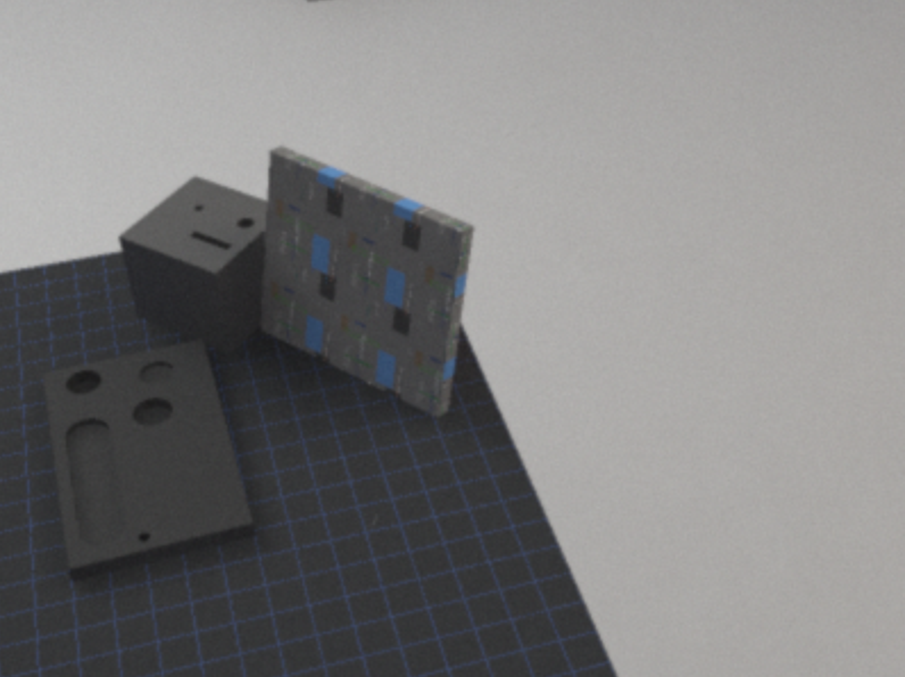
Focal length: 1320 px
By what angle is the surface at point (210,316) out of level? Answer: ~90°
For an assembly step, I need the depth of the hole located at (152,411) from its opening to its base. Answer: ~0.007m
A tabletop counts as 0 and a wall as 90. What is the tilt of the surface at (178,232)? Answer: ~0°
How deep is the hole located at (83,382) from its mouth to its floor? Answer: ~0.009m
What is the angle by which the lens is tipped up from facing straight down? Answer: ~48°
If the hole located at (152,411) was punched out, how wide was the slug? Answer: ~0.024m
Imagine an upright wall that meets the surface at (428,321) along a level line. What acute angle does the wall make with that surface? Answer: ~14°
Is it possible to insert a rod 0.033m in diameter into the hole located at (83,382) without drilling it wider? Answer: nope
